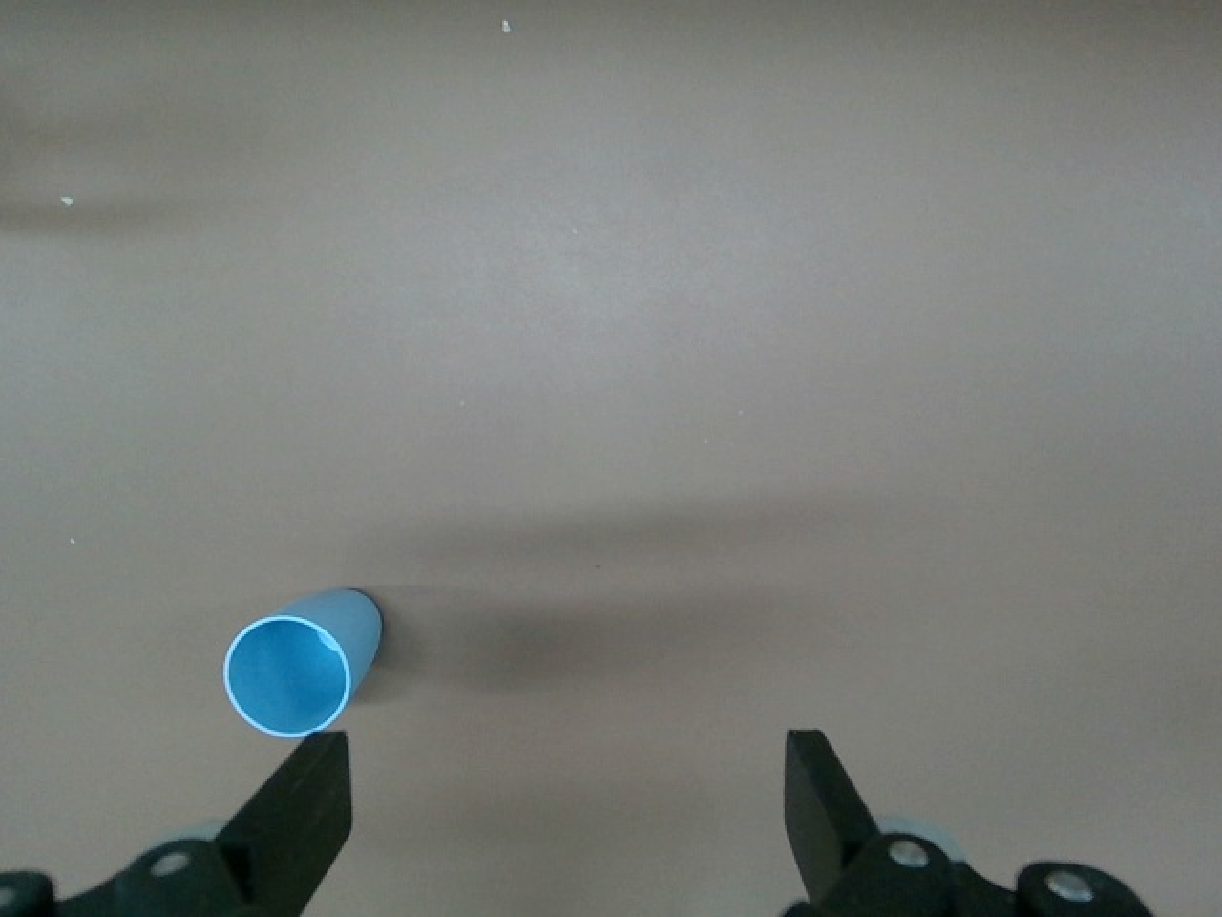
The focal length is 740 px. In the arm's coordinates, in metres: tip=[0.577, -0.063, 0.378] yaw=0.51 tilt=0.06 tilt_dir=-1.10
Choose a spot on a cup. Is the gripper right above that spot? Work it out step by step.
Cup: pixel (294, 663)
Where the gripper would land: (604, 473)
Gap right in the picture ~ -0.221 m
Gap up in the picture ~ -0.126 m
Picture right, in the arm's axes = (cos(yaw), sin(yaw)) = (cos(0.51), sin(0.51)) = (0.873, 0.488)
Picture up, in the arm's axes = (-sin(yaw), cos(yaw)) = (-0.488, 0.873)
Move = gap right * picture right + gap up * picture up = -0.221 * (0.873, 0.488) + (-0.126) * (-0.488, 0.873) = (-0.131, -0.218) m
Goal = tip + move = (0.577, -0.063) + (-0.131, -0.218) = (0.446, -0.281) m
Length of the move = sqrt((-0.131)**2 + (-0.218)**2) = 0.254 m
Lined up (within 0.02 m)? 0.254 >= 0.02, so no
